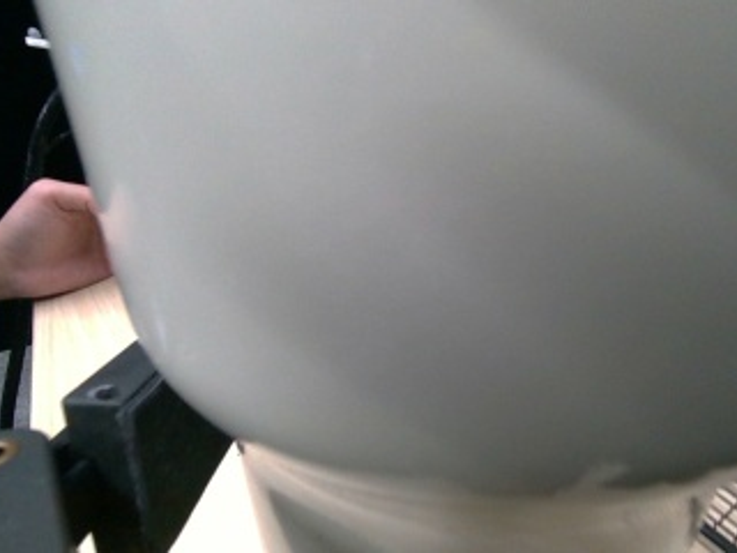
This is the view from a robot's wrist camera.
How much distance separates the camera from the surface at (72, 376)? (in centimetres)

33.8

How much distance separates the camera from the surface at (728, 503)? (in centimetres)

20.8

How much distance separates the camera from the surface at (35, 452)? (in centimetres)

6.5

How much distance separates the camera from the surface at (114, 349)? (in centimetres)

36.0

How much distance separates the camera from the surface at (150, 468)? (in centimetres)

7.2

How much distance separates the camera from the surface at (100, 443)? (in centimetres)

7.0

